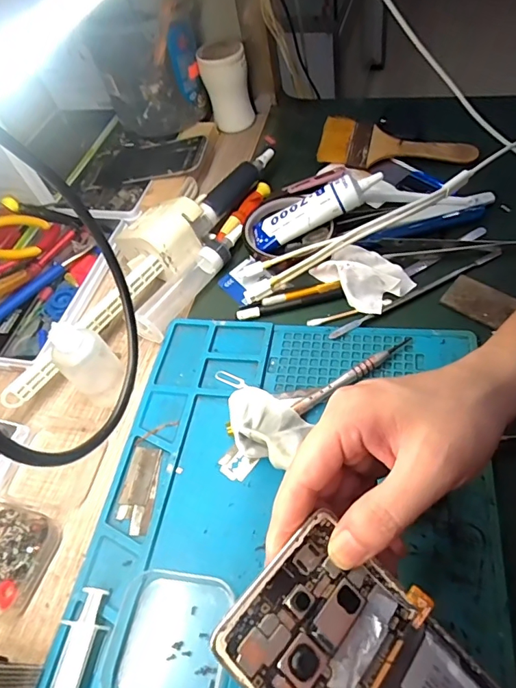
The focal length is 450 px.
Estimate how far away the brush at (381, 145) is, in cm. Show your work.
Edges: (320, 137), (474, 161)
Real size across the line of sight ≈ 16.5 cm
Size in the image = √((474 − 320)² + (161 − 137)²) = 156 px
Depth = focal length × real size / size in the image = 450 × 16.5 / 156 = 47.6 cm
